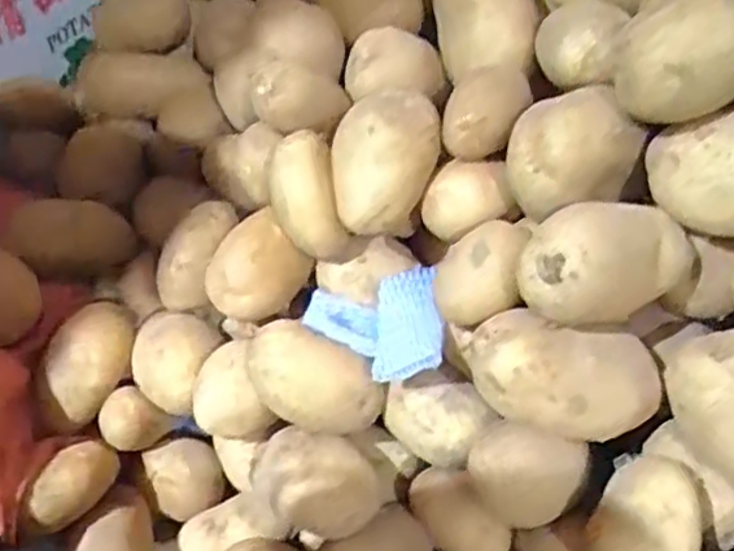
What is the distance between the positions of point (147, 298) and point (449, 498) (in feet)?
1.07

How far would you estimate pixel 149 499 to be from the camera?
676 millimetres

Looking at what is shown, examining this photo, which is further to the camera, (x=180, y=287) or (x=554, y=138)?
(x=180, y=287)

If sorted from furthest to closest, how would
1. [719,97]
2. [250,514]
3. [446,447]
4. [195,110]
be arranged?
1. [195,110]
2. [250,514]
3. [446,447]
4. [719,97]

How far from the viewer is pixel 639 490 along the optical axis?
50.0cm

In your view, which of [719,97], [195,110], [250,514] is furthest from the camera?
[195,110]

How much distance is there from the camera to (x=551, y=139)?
21.43 inches

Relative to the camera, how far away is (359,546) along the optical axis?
0.65 m

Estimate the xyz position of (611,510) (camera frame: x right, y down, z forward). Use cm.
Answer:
(14.8, 14.2, 50.1)

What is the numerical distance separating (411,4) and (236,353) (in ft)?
1.18

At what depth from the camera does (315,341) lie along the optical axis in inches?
23.66

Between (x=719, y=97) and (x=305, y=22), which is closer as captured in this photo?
(x=719, y=97)

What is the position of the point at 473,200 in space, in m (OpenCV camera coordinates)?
(0.079, -0.056, 0.613)

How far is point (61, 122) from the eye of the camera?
86.4 cm

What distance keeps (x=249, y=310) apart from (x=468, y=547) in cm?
24.0

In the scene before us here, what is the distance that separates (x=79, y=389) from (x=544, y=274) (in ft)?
1.31

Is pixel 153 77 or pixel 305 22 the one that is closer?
pixel 305 22

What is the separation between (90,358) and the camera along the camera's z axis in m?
0.68

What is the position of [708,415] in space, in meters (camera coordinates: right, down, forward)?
(0.212, 0.087, 0.512)

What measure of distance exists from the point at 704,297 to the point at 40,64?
707 millimetres

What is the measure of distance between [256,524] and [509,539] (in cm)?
21.2

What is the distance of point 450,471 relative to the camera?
60.5cm

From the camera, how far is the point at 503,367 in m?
0.52
